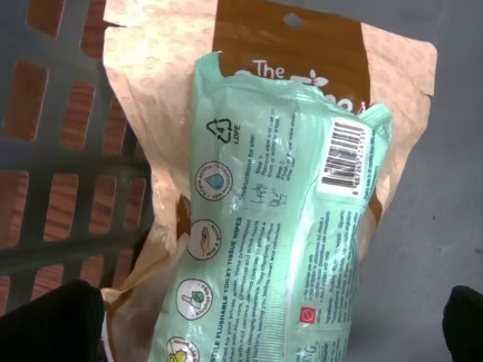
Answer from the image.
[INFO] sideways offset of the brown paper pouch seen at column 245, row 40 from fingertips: 0.009 m left
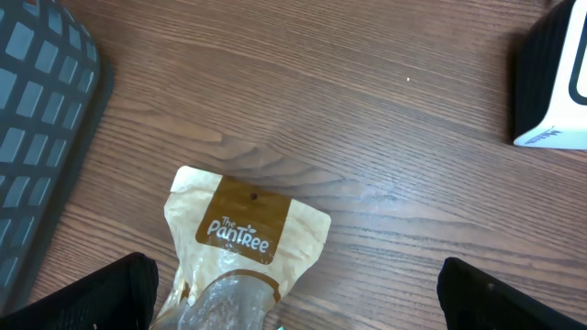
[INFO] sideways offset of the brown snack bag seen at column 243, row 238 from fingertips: 0.042 m left
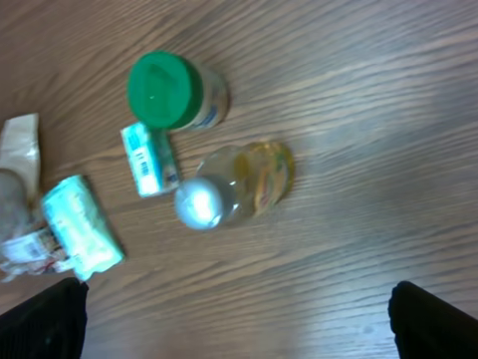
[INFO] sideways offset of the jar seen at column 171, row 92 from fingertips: 0.065 m left
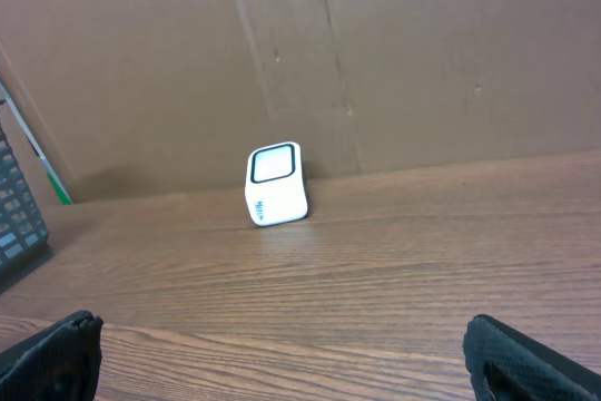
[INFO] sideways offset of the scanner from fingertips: 0.029 m left
